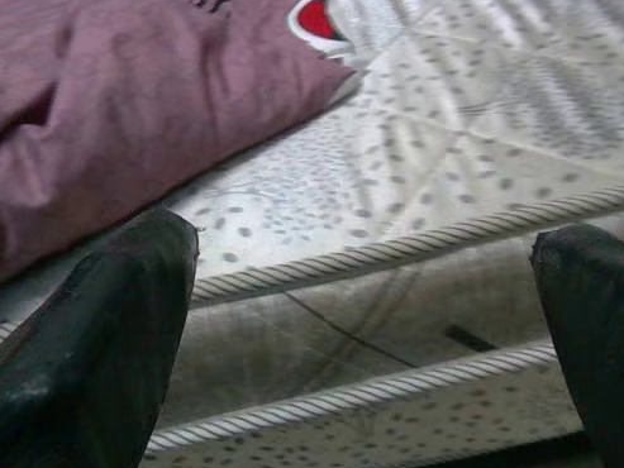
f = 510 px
1. Please report the distance between the lens and the spot at <315, 426>. Answer in cm. Spell it out.
Twenty-nine centimetres.
2. Compared with the spot at <176, 41>, is the spot at <611, 258> farther from the camera?
No.
3. How far does the spot at <239, 459> lie from the point of view of this shot? Answer in cm. Spell it out.
Thirty-one centimetres.
4. depth of the spot at <498, 52>
Answer in cm. Spell it out.
Thirty-five centimetres.
5. dist the spot at <239, 459> to the spot at <611, 258>? Answer in cm. Spell it out.
Twenty-eight centimetres.
6. What's the front-to-back distance from the spot at <513, 173> to the spot at <529, 428>, relative to the camera? Answer in cm. Spell it out.
Seven centimetres.
7. Find the real distance, not the image one, between the spot at <498, 52> and the spot at <529, 428>. Answer in cm. Spell it out.
Twenty-five centimetres.
8. How much is the distance from the spot at <513, 173> to the spot at <176, 41>? Answer in cm. Spell it out.
Twenty centimetres.
